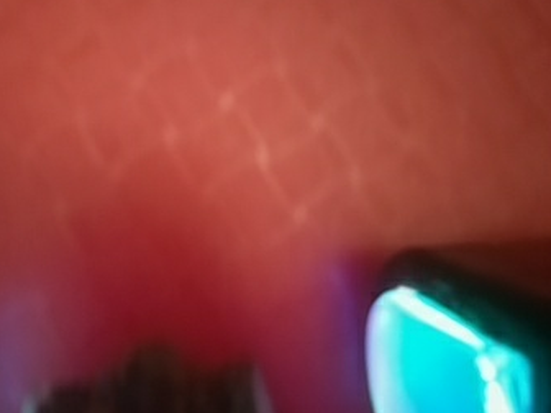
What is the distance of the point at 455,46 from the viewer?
71 mm

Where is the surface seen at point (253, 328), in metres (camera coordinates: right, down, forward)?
(-0.003, 0.015, 0.068)

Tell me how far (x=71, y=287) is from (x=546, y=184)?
61 mm

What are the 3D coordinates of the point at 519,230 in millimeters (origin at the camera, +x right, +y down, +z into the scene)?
(30, 3, 73)

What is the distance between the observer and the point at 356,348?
70mm

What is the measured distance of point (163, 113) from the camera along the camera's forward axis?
0.215 ft

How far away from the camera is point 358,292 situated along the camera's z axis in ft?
0.23

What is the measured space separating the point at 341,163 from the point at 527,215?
0.080 feet

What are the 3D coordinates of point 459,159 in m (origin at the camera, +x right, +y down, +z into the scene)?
(0.023, -0.006, 0.072)

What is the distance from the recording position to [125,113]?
6.5 cm

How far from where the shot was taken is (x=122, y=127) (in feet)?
0.21

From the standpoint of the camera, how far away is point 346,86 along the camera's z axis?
6.9 centimetres

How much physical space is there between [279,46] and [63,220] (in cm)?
3.5

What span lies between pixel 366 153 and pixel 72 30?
4.0cm

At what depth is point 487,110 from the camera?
7.2cm

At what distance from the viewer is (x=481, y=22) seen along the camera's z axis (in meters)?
0.07

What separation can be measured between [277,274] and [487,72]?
1.46 inches

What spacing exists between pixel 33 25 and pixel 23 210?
23 millimetres
